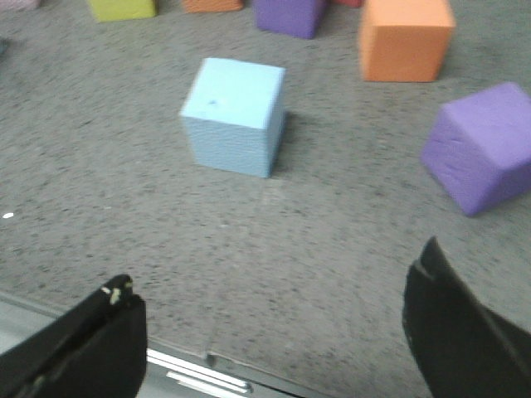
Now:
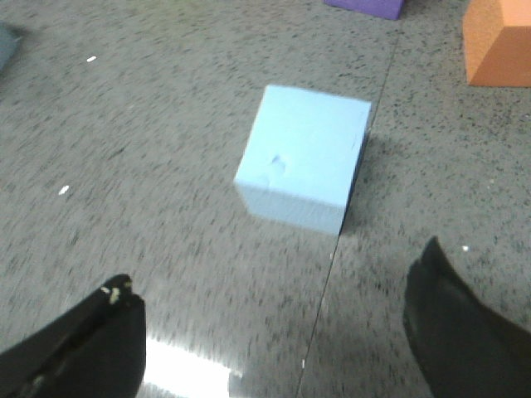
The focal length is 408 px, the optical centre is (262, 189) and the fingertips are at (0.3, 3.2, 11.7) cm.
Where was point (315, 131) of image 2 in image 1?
[243, 85]
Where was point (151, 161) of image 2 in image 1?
[114, 129]
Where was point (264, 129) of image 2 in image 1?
[204, 84]
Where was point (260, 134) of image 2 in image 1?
[201, 87]
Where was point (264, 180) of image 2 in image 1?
[202, 115]
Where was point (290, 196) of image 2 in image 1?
[224, 126]
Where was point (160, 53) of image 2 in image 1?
[125, 57]
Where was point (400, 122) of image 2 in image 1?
[315, 104]
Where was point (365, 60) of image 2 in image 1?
[287, 64]
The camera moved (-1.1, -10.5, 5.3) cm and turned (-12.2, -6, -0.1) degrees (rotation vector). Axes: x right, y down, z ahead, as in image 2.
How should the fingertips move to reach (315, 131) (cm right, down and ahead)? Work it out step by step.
Match in image 1: (243, 85)
Lens distortion: small
Corrected for the turn = (243, 85) rotated by (12.2, 6, 0.1) degrees = (286, -15)
Shift in y = -15 − 131 = -146 px
Pixels from centre = -15 − 189 = -204 px
Depth = (focal length × move down − pixels from centre × move ahead) / shift = (408 × (-10.5) − (-204) × 5.3) / (-146) = (-4284 − (-1081.2)) / (-146) = -3202.8 / (-146) = 21.9 cm
Right of the camera = (x − centre x) × depth / focal length = (315 − 262) × 21.9 / 408 = 2.8 cm
Down from the camera = (y − centre y) × depth / focal length = (131 − 189) × 21.9 / 408 = -3.1 cm
From the fingertips = (right, down, depth) − fingertips = (2.8, -3.1, 21.9) − (0.3, 3.2, 11.7) = (2.5, -6.3, 10.2) cm
Between the fingers? no
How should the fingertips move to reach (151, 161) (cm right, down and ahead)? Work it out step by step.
Match in image 1: (114, 129)
Lens distortion: small
Corrected for the turn = (114, 129) rotated by (12.2, 6, 0.1) degrees = (154, 39)
Shift in y = 39 − 161 = -122 px
Pixels from centre = 39 − 189 = -150 px
Depth = (focal length × move down − pixels from centre × move ahead) / shift = (408 × (-10.5) − (-150) × 5.3) / (-122) = (-4284 − (-795)) / (-122) = -3489 / (-122) = 28.6 cm
Right of the camera = (x − centre x) × depth / focal length = (151 − 262) × 28.6 / 408 = -7.8 cm
Down from the camera = (y − centre y) × depth / focal length = (161 − 189) × 28.6 / 408 = -2.0 cm
From the fingertips = (right, down, depth) − fingertips = (-7.8, -2.0, 28.6) − (0.3, 3.2, 11.7) = (-8.1, -5.2, 16.9) cm
Between the fingers? no
